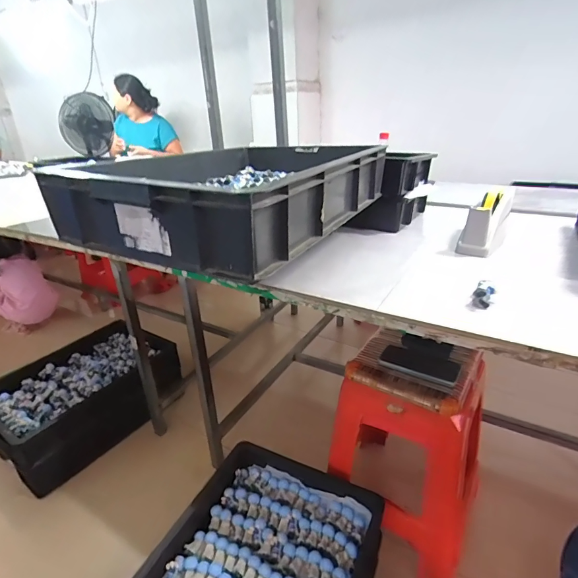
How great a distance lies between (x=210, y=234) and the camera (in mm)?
459

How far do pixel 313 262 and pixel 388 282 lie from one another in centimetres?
15.9

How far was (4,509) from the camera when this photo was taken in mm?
1136

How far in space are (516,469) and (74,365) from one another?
62.37 inches

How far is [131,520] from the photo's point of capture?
105.0 cm

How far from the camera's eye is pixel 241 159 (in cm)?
102.4

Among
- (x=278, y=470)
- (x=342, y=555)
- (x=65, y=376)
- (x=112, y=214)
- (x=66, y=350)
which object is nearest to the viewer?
(x=112, y=214)

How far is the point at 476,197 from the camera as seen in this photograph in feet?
4.280

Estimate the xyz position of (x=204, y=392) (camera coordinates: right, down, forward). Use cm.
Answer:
(-24.9, 30.3, 109.8)

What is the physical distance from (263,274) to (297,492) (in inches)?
27.46

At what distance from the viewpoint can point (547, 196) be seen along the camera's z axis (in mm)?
1237

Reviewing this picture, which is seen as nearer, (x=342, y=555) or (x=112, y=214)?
(x=112, y=214)

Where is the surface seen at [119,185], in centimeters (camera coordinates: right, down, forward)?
(-22.0, -13.4, 48.4)

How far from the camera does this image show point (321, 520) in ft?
2.851

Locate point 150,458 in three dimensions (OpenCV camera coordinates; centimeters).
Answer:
(-46.2, 56.3, 124.5)

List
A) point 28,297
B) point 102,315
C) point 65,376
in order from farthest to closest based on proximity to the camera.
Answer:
point 102,315, point 28,297, point 65,376

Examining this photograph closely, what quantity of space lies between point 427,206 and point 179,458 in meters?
1.157

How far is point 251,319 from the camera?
204.4 cm

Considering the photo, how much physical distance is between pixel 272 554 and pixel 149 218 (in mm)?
758

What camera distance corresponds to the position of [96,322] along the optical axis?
7.241ft

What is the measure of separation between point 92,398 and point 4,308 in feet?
3.462

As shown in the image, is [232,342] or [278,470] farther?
[232,342]

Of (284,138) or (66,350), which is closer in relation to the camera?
(284,138)
